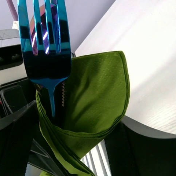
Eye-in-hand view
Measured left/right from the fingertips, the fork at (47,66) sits 1.2 centimeters to the left.
